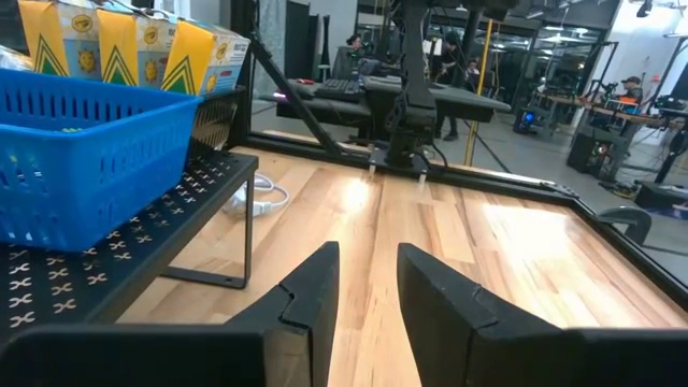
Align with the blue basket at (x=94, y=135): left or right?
left
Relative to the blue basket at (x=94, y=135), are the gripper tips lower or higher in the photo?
lower
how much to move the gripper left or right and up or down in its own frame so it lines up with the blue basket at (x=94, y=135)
10.2 centimeters to the left, then 3.1 centimeters up
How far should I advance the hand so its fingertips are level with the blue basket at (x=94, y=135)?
~3.2 centimeters
